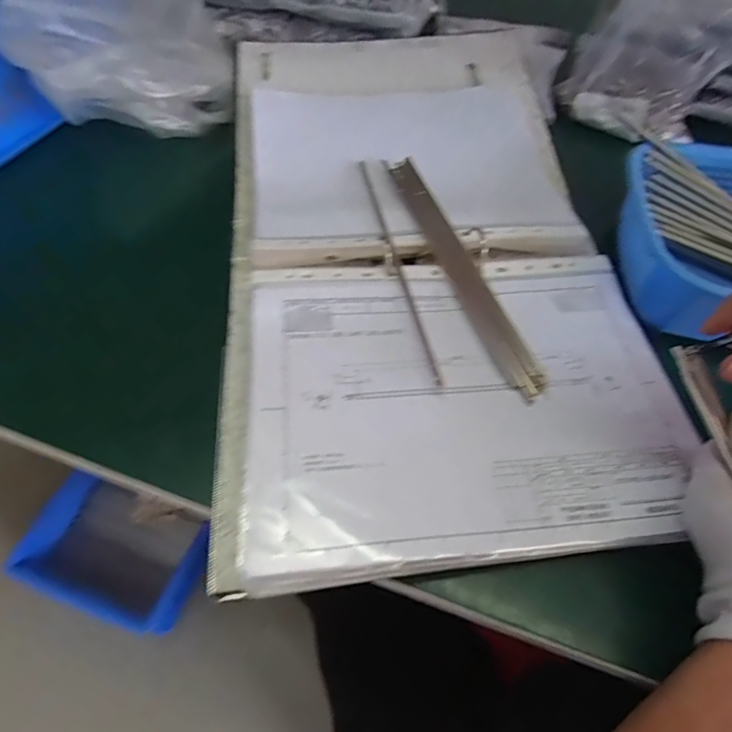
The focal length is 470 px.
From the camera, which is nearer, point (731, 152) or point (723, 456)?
point (723, 456)

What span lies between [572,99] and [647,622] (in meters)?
0.586

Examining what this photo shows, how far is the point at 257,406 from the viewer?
319 mm

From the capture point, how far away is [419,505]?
0.288 m

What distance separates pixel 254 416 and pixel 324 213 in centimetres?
25.4

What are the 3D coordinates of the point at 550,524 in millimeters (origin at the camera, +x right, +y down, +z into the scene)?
(111, 96, 284)

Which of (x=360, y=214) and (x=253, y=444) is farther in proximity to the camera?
(x=360, y=214)

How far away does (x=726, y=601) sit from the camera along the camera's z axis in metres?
0.238

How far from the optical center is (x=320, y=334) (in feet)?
1.181

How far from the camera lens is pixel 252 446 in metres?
0.305

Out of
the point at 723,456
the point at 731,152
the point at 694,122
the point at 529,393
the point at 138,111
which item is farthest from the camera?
the point at 694,122

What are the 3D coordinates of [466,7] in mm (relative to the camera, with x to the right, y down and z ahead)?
(207, -738, 971)

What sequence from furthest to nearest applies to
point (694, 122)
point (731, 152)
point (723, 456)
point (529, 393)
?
point (694, 122)
point (731, 152)
point (529, 393)
point (723, 456)

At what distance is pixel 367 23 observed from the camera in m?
0.582

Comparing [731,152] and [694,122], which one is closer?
[731,152]

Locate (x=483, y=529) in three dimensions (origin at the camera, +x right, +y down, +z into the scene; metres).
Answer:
(0.070, 0.097, 0.280)

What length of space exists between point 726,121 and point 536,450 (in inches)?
21.71

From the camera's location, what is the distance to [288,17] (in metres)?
0.632

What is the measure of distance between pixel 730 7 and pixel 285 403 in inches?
25.02

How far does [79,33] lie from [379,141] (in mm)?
309

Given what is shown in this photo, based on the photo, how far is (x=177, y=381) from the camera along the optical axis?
0.367 meters

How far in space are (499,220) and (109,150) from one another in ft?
1.416

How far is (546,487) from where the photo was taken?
0.297 metres
